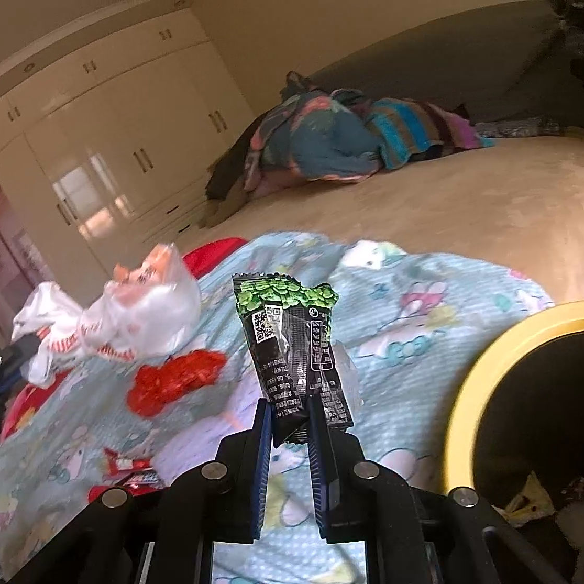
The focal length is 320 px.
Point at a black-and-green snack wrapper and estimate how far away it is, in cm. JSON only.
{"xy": [285, 318], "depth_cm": 12.5}
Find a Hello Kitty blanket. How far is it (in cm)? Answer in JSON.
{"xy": [414, 320], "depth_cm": 30.4}
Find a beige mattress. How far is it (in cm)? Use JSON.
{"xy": [521, 204], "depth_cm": 42.1}
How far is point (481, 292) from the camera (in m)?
0.296
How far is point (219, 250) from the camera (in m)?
0.791
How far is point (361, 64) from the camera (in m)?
1.309
